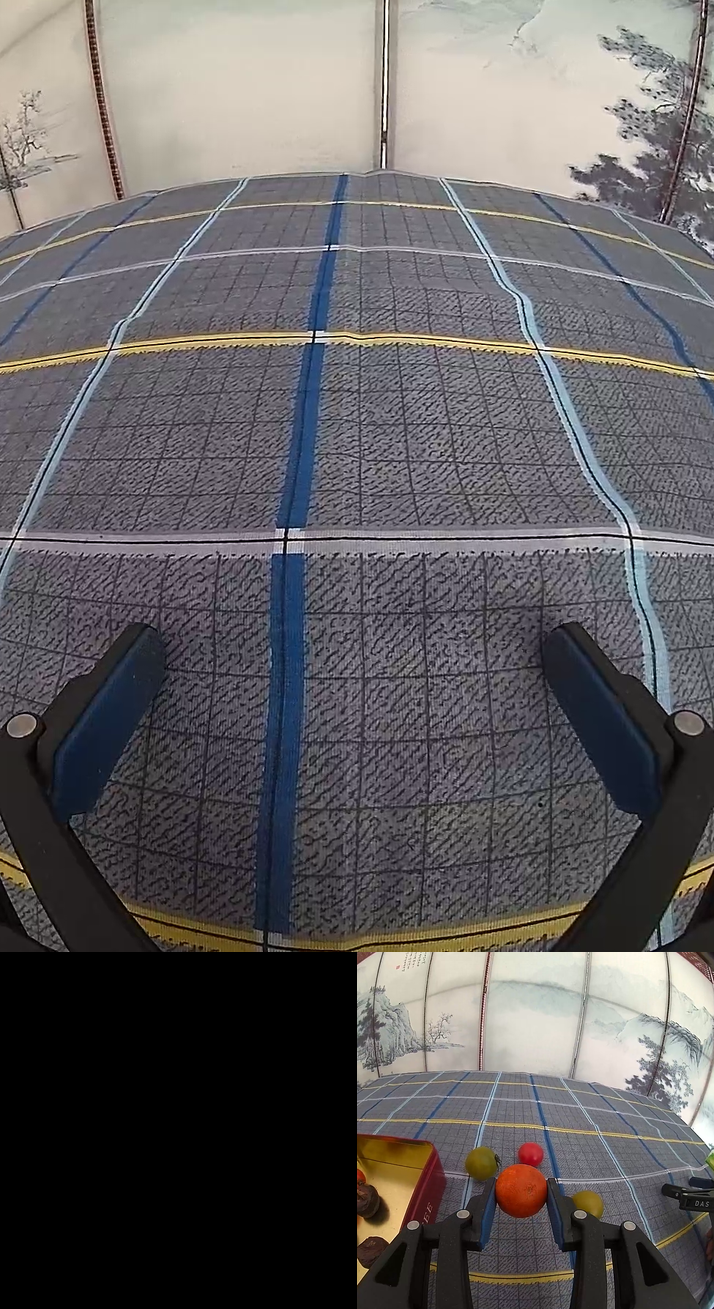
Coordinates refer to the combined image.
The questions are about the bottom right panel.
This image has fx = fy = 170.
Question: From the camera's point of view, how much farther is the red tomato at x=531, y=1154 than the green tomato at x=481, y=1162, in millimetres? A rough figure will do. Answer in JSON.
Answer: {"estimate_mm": 31}

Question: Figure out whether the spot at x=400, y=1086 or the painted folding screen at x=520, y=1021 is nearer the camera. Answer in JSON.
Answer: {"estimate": "spot at x=400, y=1086"}

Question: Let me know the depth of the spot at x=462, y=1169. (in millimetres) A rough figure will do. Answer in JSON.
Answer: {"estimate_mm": 183}

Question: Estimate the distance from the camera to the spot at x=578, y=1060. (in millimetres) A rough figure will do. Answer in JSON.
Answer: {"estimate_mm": 841}

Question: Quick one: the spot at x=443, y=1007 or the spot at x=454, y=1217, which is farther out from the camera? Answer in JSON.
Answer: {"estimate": "spot at x=443, y=1007"}

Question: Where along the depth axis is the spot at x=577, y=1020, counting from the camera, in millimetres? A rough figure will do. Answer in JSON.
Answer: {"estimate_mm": 717}

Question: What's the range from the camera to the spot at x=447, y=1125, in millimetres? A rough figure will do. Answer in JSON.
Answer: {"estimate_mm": 251}

